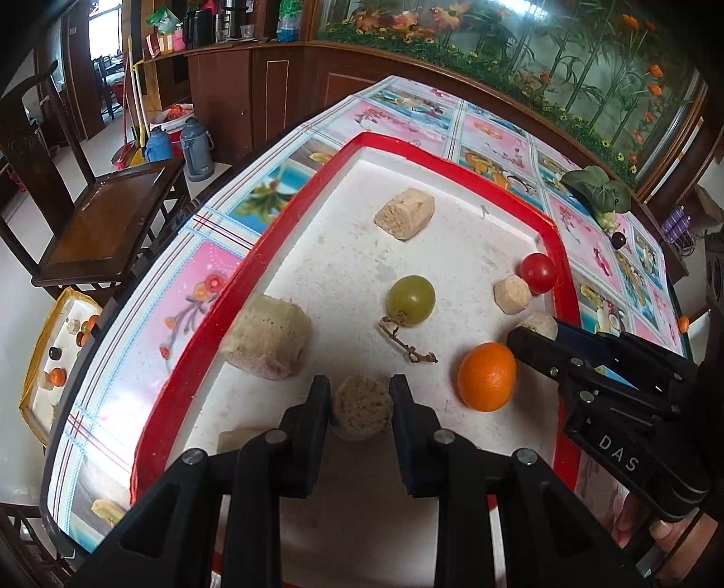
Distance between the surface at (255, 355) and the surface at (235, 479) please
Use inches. 2.2 inches
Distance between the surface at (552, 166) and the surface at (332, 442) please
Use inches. 20.9 inches
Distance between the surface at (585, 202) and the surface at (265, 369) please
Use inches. 20.6 inches
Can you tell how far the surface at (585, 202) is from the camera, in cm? 32.8 centimetres
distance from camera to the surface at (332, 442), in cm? 11.7 centimetres
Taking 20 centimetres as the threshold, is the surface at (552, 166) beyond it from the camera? yes
